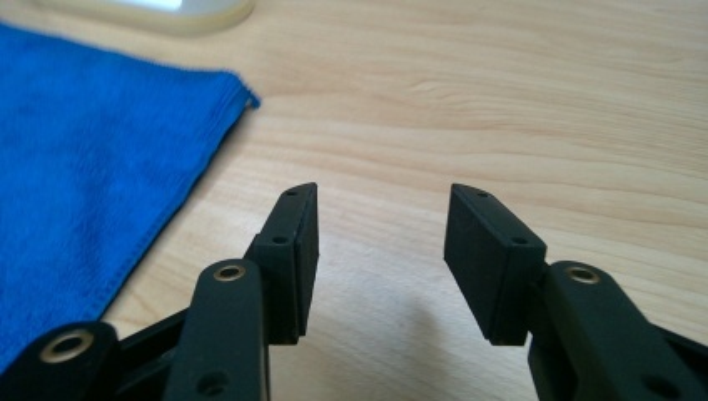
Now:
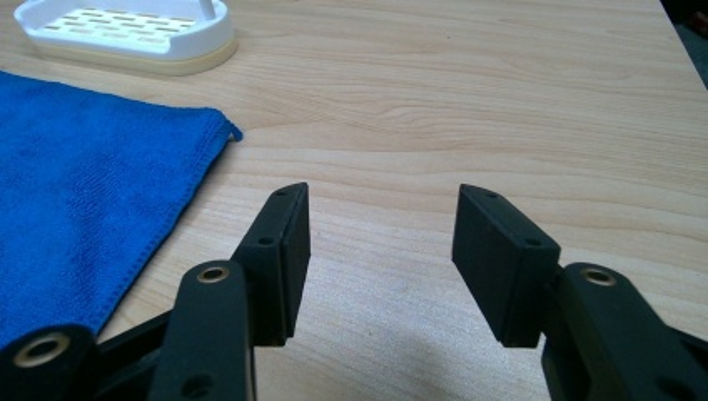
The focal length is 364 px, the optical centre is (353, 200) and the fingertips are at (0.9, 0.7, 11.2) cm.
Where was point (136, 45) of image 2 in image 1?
[144, 2]
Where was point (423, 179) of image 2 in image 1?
[455, 160]
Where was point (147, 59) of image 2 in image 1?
[156, 16]
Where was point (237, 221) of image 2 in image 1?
[255, 195]
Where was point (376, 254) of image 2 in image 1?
[406, 239]
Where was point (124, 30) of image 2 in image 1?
out of view
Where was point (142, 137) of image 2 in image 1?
[151, 100]
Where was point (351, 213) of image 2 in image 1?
[379, 192]
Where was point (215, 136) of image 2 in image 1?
[230, 102]
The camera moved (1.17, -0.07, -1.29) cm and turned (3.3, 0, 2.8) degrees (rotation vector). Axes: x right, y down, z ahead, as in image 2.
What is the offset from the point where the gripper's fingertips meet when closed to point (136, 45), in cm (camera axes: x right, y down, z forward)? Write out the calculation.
Same point in image 1: (144, 2)
Lens distortion: small
Without the rotation = (144, 2) rotated by (-3.3, 0, -2.8) degrees = (141, 38)
Parallax in y = 38 - 45 = -7 px, too small to triangulate
Depth by eye: about 23.8 cm
Right of the camera: about -14.4 cm
Down from the camera: about -10.2 cm
Offset = (right, down, depth) - fingertips = (-14.4, -10.2, 23.8) - (0.9, 0.7, 11.2) = (-15.3, -10.9, 12.6) cm
Between the fingers? no
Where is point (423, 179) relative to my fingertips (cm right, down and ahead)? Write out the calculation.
Same point in image 1: (455, 160)
Lens distortion: small
Without the rotation = (455, 160) rotated by (-3.3, 0, -2.8) degrees = (453, 176)
Parallax in x = 453 - 423 = 30 px
Pixels from centre = 453 - 353 = 100 px
Depth = (focal length * move right - pixels from centre * move ahead) / parallax = (364 * 1.17 - 100 * (-1.29)) / 30 = (425.88 - (-129)) / 30 = 554.88 / 30 = 18.5 cm
Right of the camera = (x - centre x) * depth / focal length = (423 - 353) * 18.5 / 364 = 3.6 cm
Down from the camera = (y - centre y) * depth / focal length = (179 - 200) * 18.5 / 364 = -1.1 cm
Offset = (right, down, depth) - fingertips = (3.6, -1.1, 18.5) - (0.9, 0.7, 11.2) = (2.7, -1.8, 7.3) cm
Between the fingers? no
